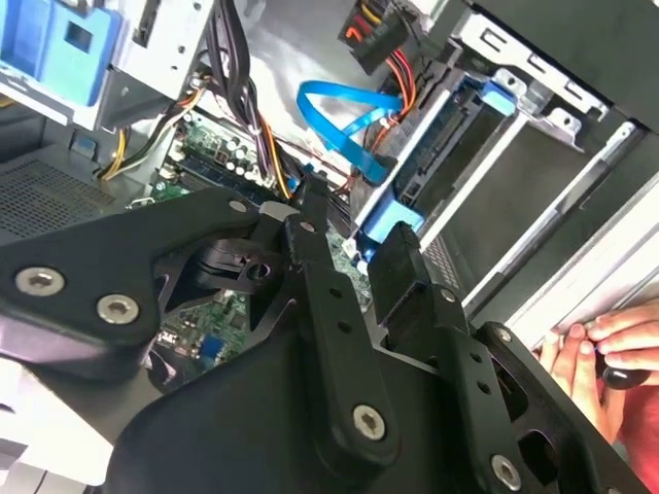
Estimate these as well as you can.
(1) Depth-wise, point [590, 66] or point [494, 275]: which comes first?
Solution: Point [590, 66]
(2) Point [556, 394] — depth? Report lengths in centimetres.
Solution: 10.3 cm
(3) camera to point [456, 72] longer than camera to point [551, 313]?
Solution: No
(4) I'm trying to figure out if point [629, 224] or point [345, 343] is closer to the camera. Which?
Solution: Point [345, 343]
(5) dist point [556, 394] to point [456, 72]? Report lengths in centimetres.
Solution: 17.2 cm
